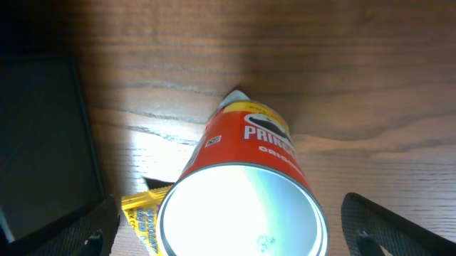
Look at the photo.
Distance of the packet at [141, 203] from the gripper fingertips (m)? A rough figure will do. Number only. 0.13
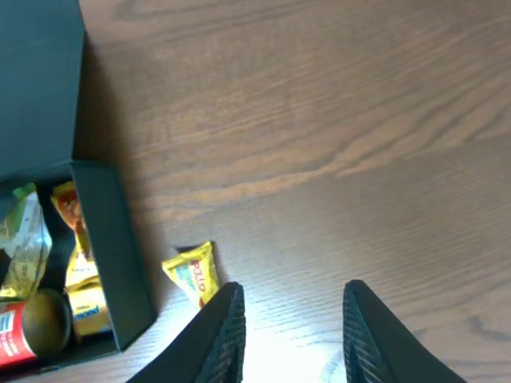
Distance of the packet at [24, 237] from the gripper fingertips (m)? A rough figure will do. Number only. 0.39
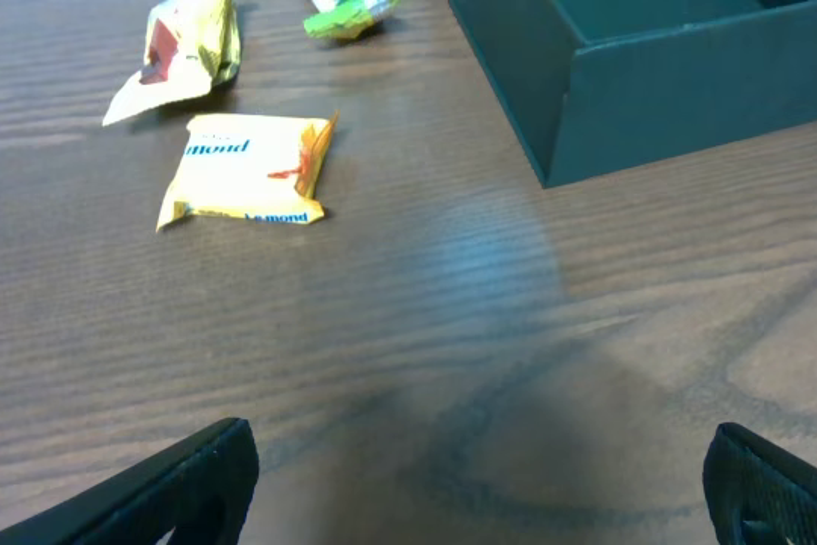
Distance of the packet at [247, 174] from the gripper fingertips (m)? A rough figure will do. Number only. 0.17
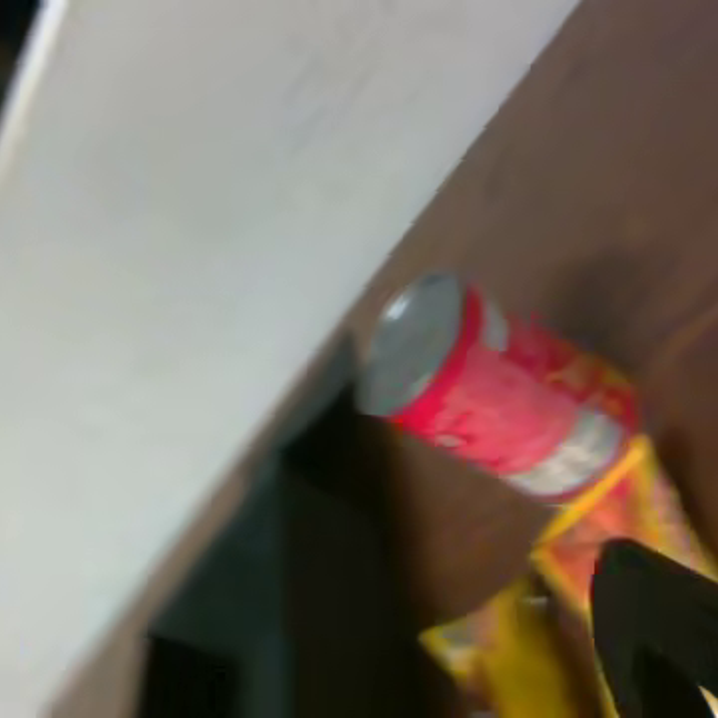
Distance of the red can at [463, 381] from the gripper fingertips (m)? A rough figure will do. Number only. 0.17
